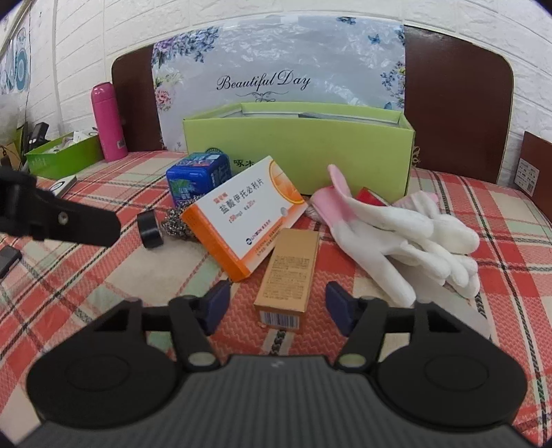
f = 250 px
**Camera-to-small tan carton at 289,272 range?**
16.6 centimetres.

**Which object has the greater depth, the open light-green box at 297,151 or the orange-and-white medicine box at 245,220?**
The open light-green box.

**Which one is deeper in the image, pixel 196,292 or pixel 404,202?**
Pixel 404,202.

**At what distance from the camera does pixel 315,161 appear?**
26.5 centimetres.

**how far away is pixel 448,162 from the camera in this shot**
36.0 centimetres.

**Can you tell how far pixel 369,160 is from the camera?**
24.1 centimetres.

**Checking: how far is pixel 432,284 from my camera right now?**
16.6 centimetres.

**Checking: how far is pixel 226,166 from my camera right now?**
28.2 centimetres.

